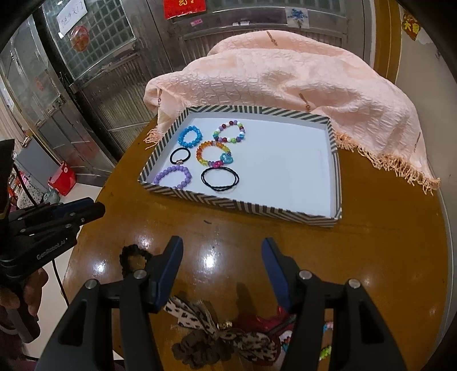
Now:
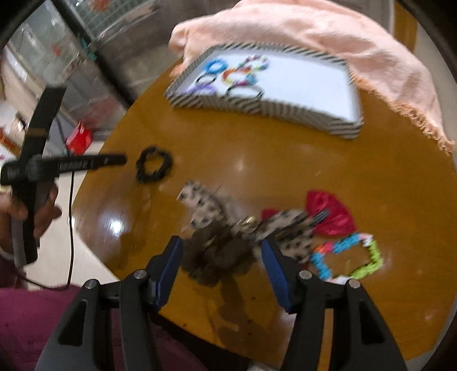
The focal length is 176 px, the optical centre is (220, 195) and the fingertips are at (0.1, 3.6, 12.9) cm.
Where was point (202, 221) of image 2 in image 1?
[186, 323]
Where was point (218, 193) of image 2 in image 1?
[198, 301]
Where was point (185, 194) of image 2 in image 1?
[169, 308]
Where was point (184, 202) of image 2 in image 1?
[170, 313]
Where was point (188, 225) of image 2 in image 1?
[176, 325]
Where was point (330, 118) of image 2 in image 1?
[308, 216]
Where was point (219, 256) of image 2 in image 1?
[205, 357]
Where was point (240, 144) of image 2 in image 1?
[215, 247]
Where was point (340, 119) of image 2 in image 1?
[319, 216]
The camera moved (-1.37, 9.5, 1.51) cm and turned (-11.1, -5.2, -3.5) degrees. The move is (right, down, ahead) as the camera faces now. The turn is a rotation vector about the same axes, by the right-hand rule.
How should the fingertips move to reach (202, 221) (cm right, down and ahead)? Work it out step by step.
Match in image 1: (186, 323)
Lens distortion: too large to triangulate
Depth by eye ≈ 19.6 cm
Right of the camera = (x − centre x) × depth / focal length = (202 − 220) × 19.6 / 176 = -2.0 cm
Down from the camera = (y − centre y) × depth / focal length = (221 − 195) × 19.6 / 176 = 2.9 cm
Offset = (right, down, depth) − fingertips = (-2.0, 2.9, 19.6) − (0.1, 3.6, 12.9) = (-2.1, -0.7, 6.7) cm
Between the fingers? no
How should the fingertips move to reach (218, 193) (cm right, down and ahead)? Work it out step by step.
Match in image 1: (198, 301)
Lens distortion: too large to triangulate
Depth by eye ≈ 21.2 cm
Right of the camera = (x − centre x) × depth / focal length = (218 − 220) × 21.2 / 176 = -0.2 cm
Down from the camera = (y − centre y) × depth / focal length = (193 − 195) × 21.2 / 176 = -0.2 cm
Offset = (right, down, depth) − fingertips = (-0.2, -0.2, 21.2) − (0.1, 3.6, 12.9) = (-0.3, -3.8, 8.3) cm
Between the fingers? no
